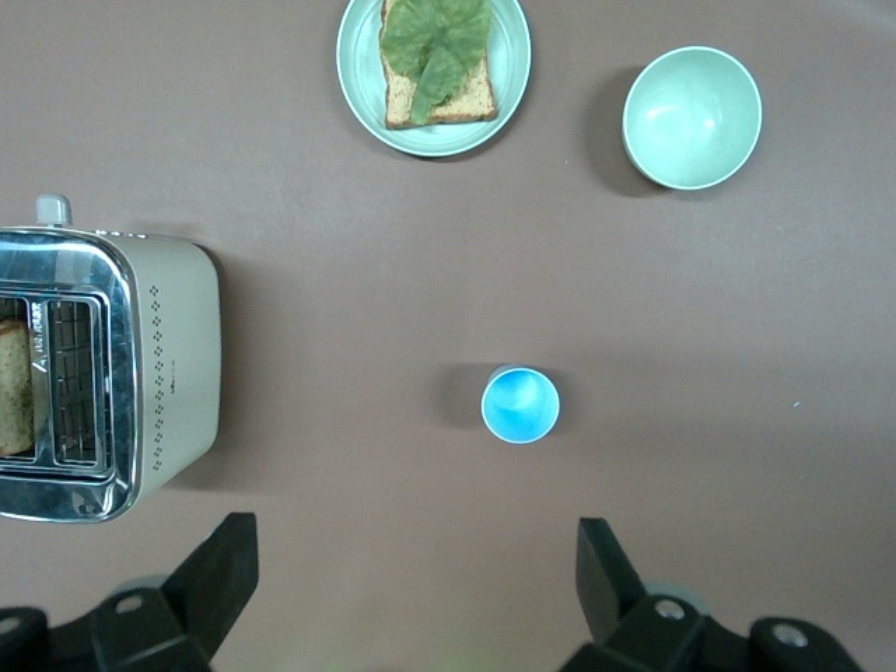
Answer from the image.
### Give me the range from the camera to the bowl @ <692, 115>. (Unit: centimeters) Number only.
56.8

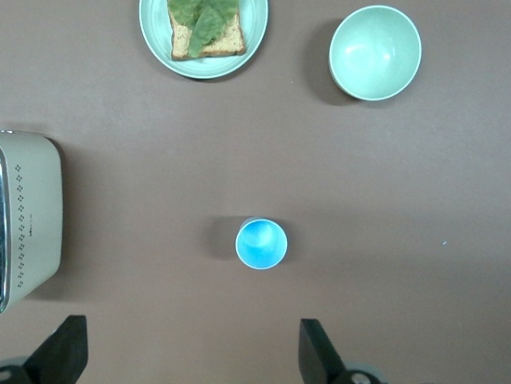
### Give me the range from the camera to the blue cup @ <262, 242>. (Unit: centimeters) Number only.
60.5

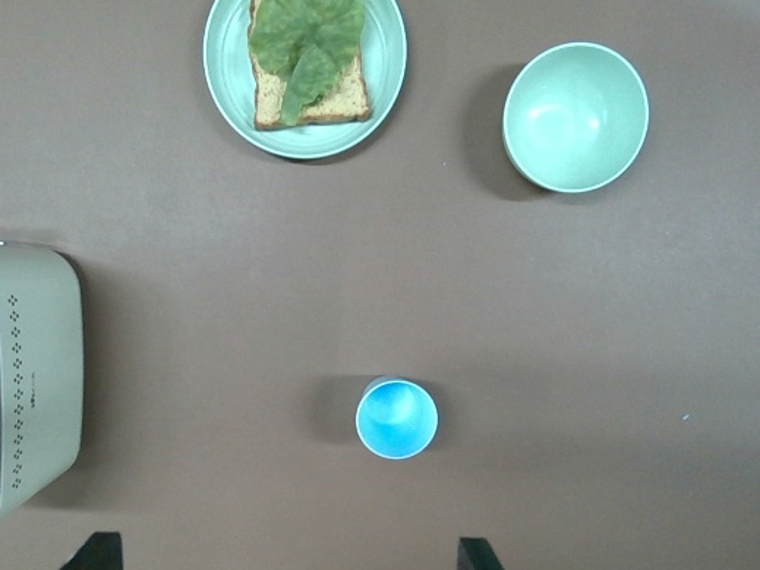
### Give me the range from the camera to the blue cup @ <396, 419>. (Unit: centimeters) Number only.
60.6

